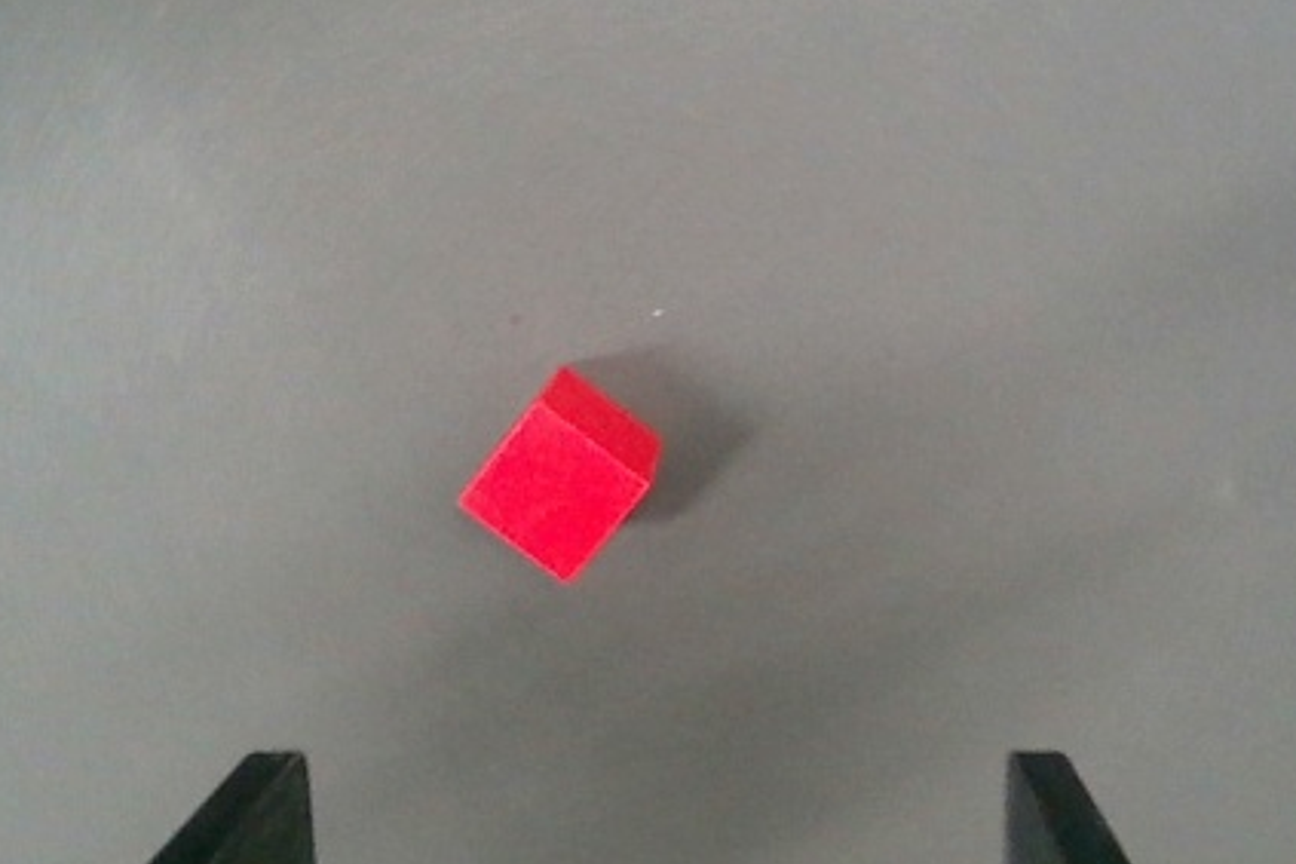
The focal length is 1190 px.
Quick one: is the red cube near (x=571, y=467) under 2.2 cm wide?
No.
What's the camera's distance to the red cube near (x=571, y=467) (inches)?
Depth: 11.4 in.
